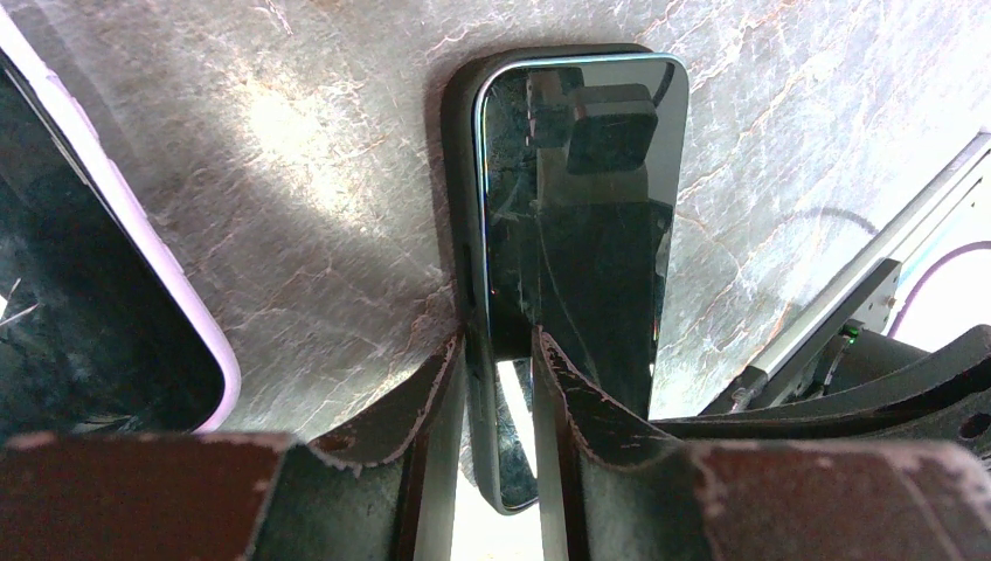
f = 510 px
Is the gripper pointing at the dark phone case seen at (458, 175) tightly enough, meaning within 0.7 inches?
Answer: nope
